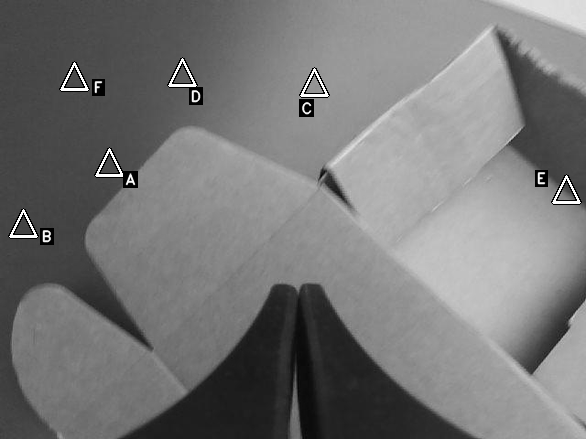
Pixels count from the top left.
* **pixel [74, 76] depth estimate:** 0.445 metres
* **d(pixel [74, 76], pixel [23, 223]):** 0.150 metres
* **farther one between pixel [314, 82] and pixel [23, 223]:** Pixel [314, 82]
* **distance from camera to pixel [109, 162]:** 0.422 metres
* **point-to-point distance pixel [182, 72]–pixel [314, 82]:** 0.134 metres
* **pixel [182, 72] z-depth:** 0.457 metres
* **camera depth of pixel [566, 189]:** 0.420 metres
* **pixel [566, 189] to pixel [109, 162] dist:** 0.422 metres
